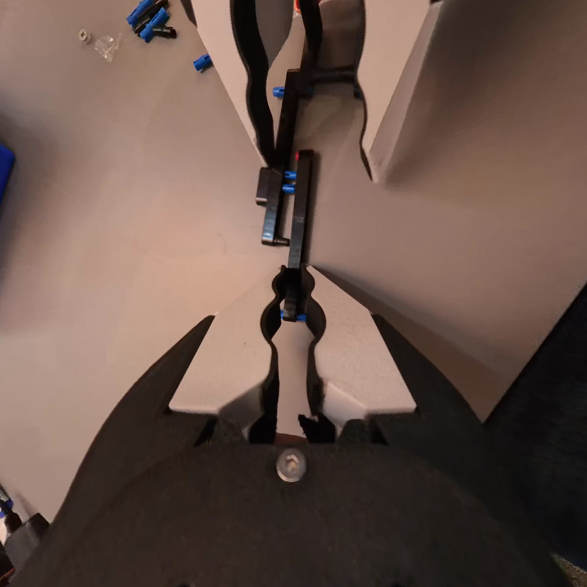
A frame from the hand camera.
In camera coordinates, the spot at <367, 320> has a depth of 3.6 in.
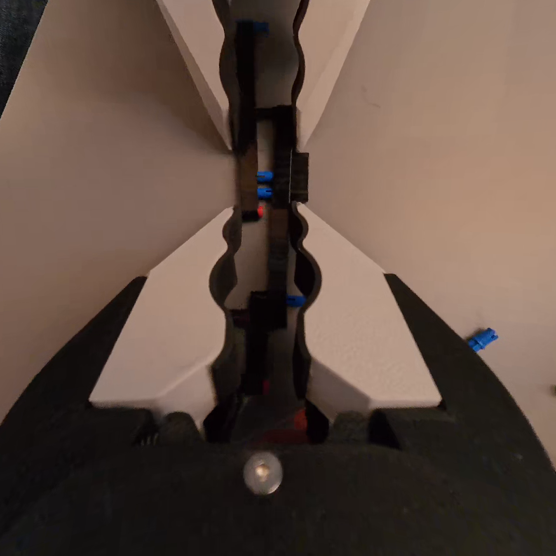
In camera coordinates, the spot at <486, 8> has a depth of 6.1 in.
